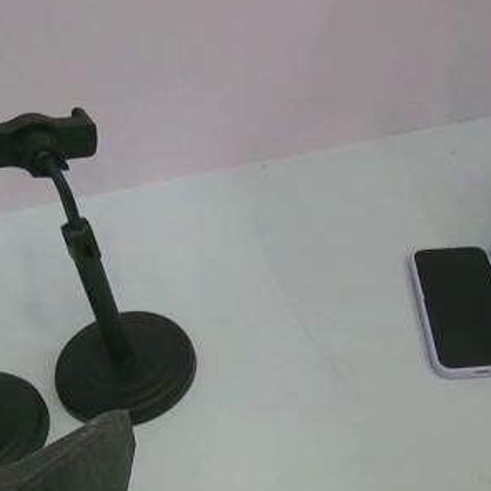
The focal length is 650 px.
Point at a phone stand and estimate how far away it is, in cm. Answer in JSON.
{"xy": [130, 362], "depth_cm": 51.8}
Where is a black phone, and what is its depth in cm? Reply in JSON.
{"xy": [475, 342], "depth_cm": 54.4}
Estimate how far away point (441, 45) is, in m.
0.706
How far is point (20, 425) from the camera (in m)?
0.479
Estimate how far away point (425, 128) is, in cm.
77.8
